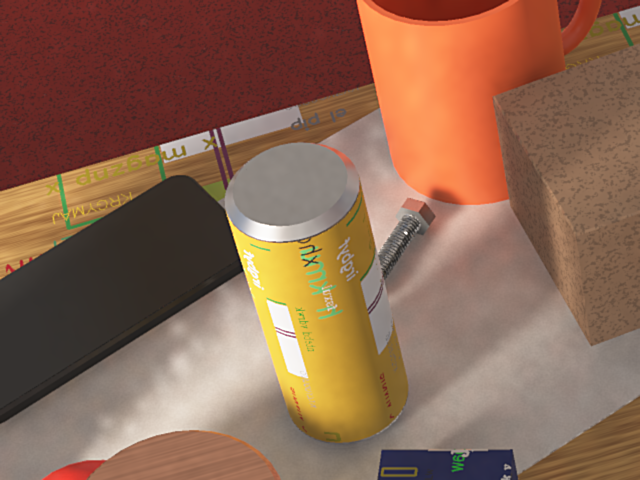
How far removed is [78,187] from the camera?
99.9 cm

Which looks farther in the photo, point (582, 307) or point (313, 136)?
point (313, 136)

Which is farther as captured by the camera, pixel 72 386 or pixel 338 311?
pixel 72 386

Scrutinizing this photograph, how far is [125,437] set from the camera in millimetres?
882

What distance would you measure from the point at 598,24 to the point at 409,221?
6.48 inches

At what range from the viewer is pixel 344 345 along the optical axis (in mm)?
808

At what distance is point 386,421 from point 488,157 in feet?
0.460

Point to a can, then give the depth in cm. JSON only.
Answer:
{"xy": [319, 290], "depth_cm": 78.3}

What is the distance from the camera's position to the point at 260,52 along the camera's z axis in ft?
7.082

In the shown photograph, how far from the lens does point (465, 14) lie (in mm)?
966

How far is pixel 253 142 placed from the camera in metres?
0.998

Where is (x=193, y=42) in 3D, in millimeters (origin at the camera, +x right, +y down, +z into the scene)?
(-137, -214, 2190)

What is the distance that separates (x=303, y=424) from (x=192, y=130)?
1261 millimetres

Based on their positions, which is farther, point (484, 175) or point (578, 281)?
point (484, 175)

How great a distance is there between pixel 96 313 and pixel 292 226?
0.191 metres

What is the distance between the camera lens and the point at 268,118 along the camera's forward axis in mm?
1008

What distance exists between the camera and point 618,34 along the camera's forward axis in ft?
3.291

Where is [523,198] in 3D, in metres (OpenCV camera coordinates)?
(0.090, -0.018, 0.897)
